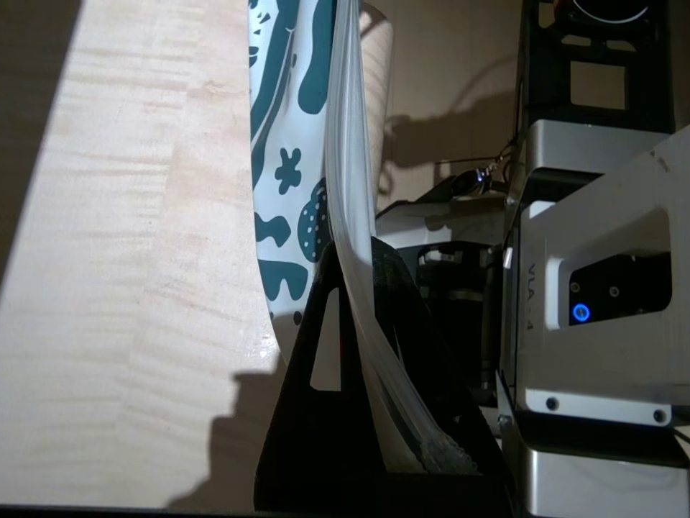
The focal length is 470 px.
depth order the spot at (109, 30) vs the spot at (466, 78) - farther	The spot at (466, 78).
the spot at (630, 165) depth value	0.310m.
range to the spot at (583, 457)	0.404m.
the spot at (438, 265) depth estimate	0.915m.
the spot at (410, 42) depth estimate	1.221m.
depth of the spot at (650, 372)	0.269m.
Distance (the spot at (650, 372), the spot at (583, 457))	0.175m.
